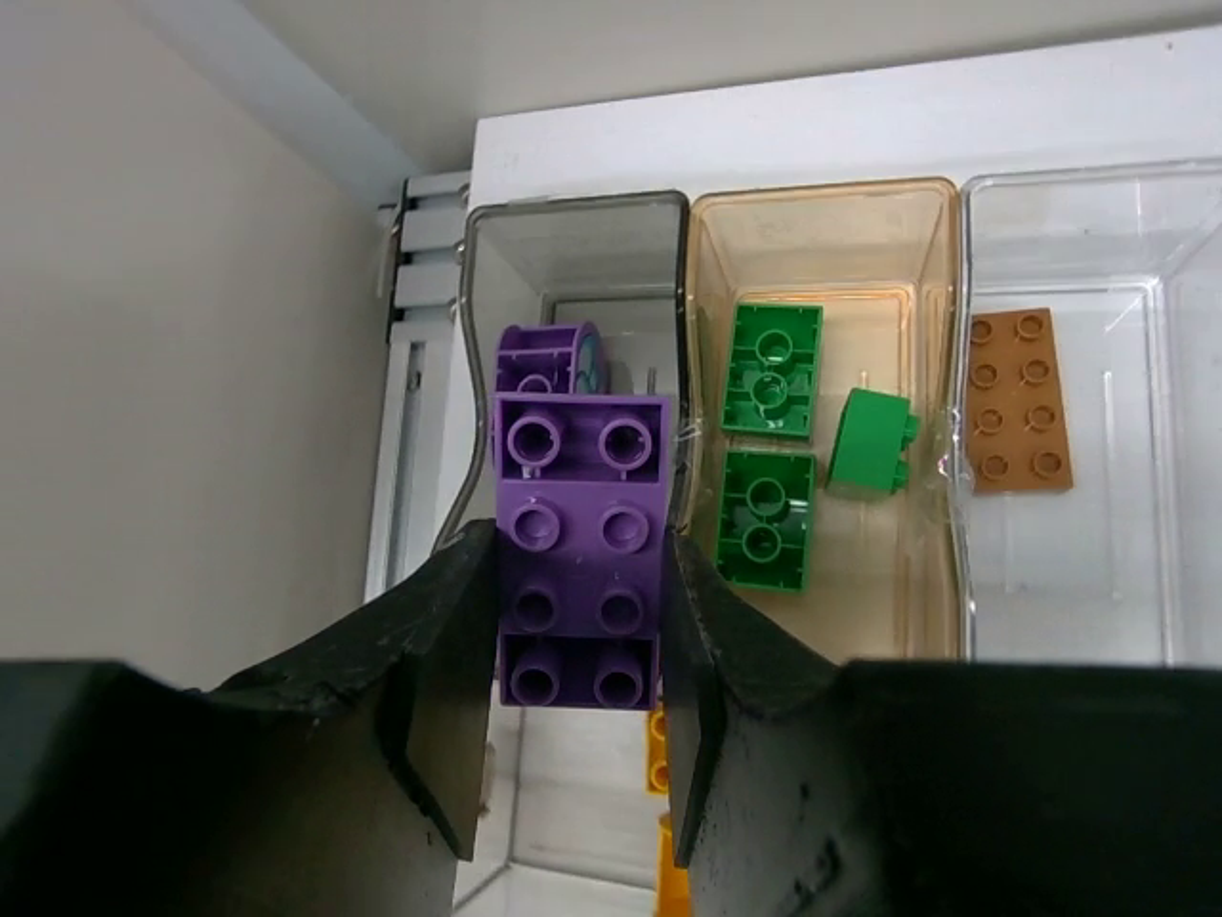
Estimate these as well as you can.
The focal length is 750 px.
Which 3D move takes the brown lego @ (1016, 434) to the green brick @ (766, 524), stated as camera left/right, up/down and forward/back distances? Left: 3.3 in, down: 1.2 in, forward: 0.3 in.
The gripper's maximum opening is 2.3 in. Is the green brick @ (766, 524) too wide to go between the fingers? No.
